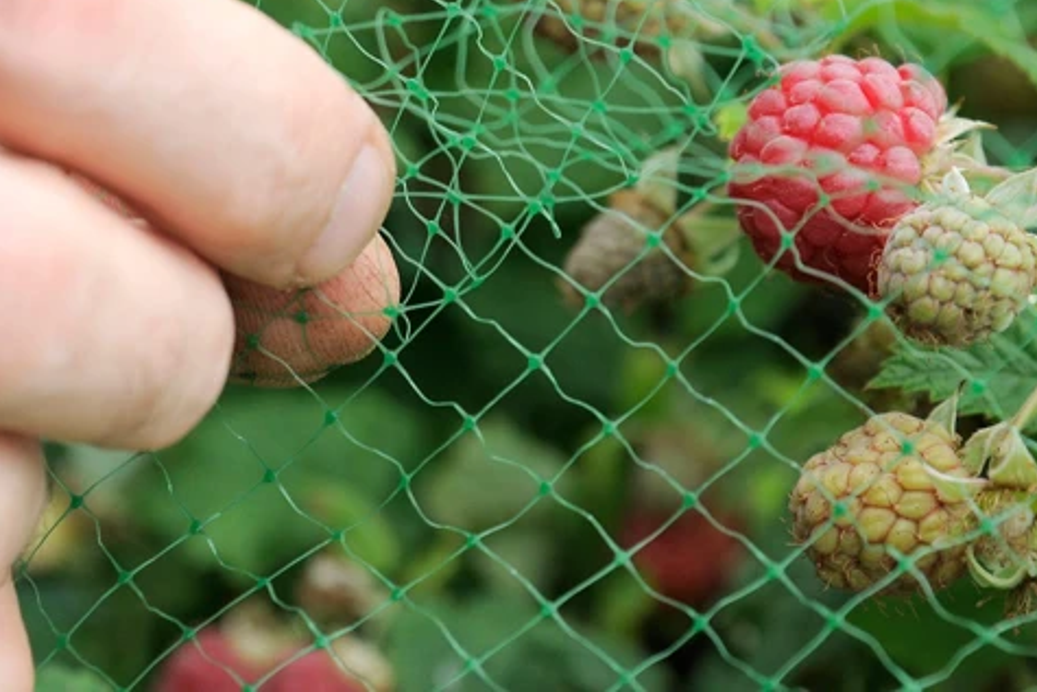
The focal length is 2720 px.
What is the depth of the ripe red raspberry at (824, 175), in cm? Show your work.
Endpoints: (879, 57), (774, 268)
Real size ≈ 2.1 cm
Size in pixels = √((879 − 774)² + (268 − 57)²) = 236 px
Depth = focal length × real size ÷ size in pixels = 2720 × 2.1 ÷ 236 = 24.2 cm
